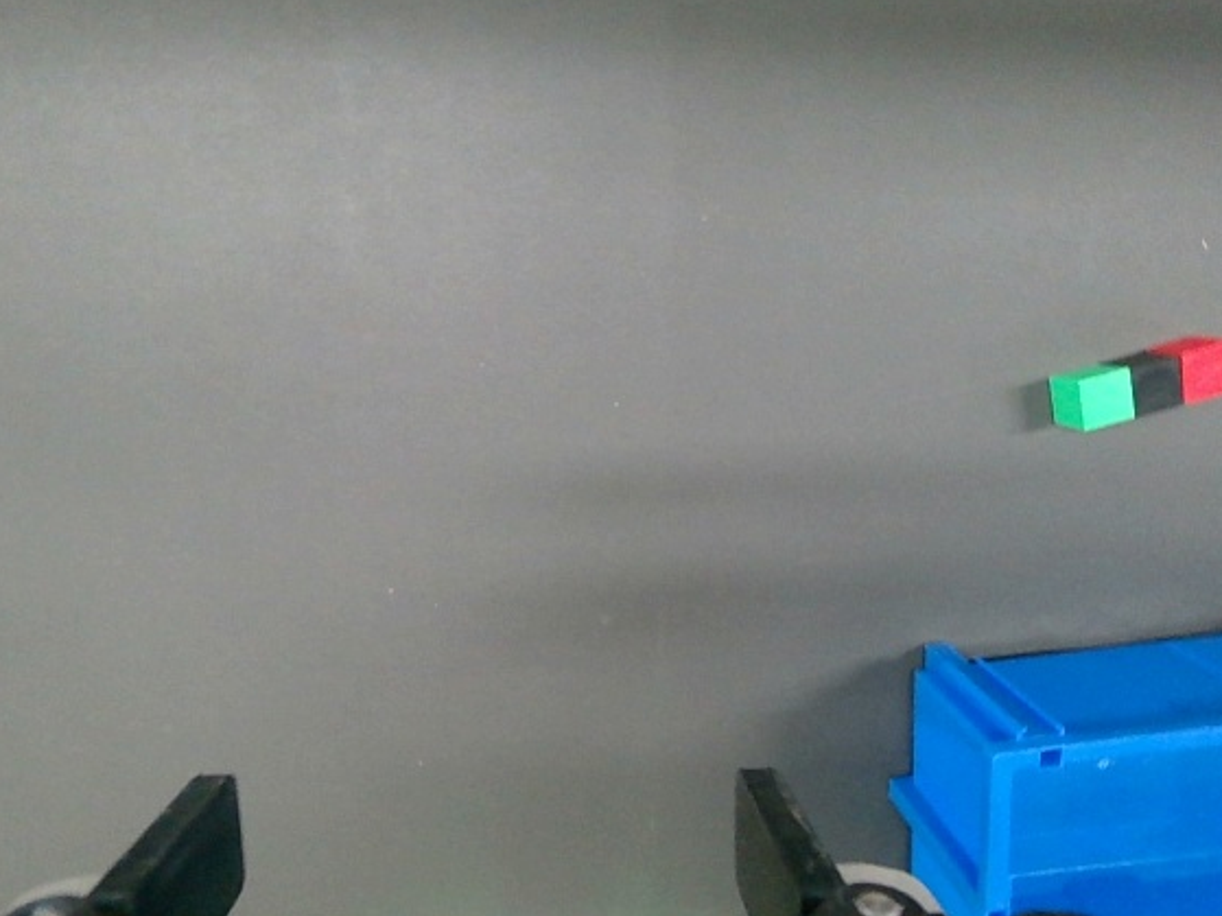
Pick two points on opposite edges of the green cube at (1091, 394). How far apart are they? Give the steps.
Actual size ≈ 4.2 cm
Opposite edges: (1088, 369), (1096, 429)
Apparent size = √((1096 - 1088)² + (429 - 369)²) = 61 px
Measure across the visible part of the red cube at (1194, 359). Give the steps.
Actual size ≈ 4.4 cm
Opposite edges: (1189, 336), (1204, 398)
Apparent size = √((1204 - 1189)² + (398 - 336)²) = 64 px
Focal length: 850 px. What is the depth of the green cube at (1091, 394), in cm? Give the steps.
Depth = focal length × actual size / apparent size = 850 × 4.2 / 61 = 58.5 cm
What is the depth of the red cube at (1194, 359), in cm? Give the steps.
Depth = focal length × actual size / apparent size = 850 × 4.4 / 64 = 58.4 cm
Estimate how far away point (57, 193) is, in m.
0.547
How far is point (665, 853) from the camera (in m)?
0.686
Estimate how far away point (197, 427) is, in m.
0.590
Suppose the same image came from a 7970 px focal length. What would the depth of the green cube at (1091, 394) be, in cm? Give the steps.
Depth = focal length × actual size / apparent size = 7970 × 4.2 / 61 = 548.8 cm
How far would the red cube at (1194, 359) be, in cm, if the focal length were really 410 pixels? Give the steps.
Depth = focal length × actual size / apparent size = 410 × 4.4 / 64 = 28.2 cm
